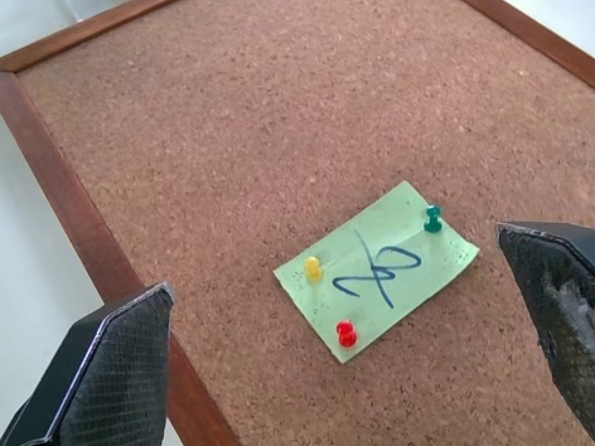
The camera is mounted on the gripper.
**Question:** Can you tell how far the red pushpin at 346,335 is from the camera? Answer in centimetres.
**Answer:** 20.4 cm

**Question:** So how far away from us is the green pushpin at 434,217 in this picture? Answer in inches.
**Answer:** 9.2 in

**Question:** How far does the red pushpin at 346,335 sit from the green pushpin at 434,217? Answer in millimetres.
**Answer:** 72 mm

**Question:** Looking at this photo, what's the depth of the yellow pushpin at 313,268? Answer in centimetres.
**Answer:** 22.2 cm

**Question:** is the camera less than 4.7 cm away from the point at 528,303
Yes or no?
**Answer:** no

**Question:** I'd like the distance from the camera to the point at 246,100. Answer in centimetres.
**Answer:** 28.5 cm

